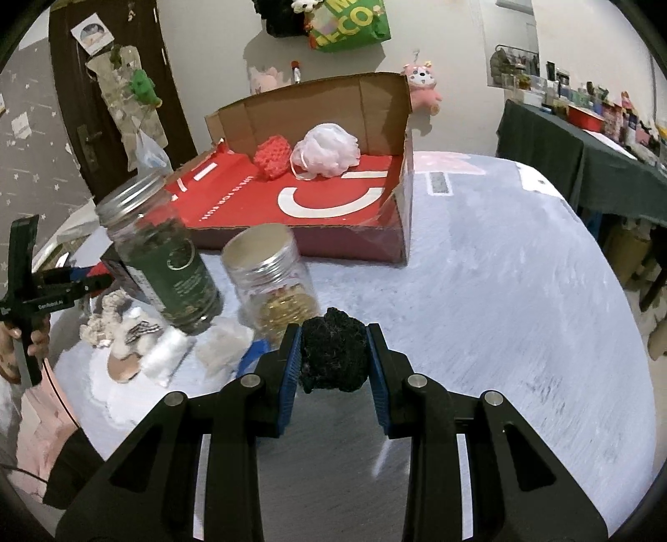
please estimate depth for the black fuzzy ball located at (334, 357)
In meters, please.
Estimated at 0.100 m.

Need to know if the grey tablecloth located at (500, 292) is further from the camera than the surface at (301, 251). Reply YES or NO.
NO

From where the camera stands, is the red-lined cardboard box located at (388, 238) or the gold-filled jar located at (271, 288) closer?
The gold-filled jar is closest.

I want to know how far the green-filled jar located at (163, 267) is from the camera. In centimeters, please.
Depth: 14.7 cm.

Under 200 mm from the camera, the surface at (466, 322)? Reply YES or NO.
YES

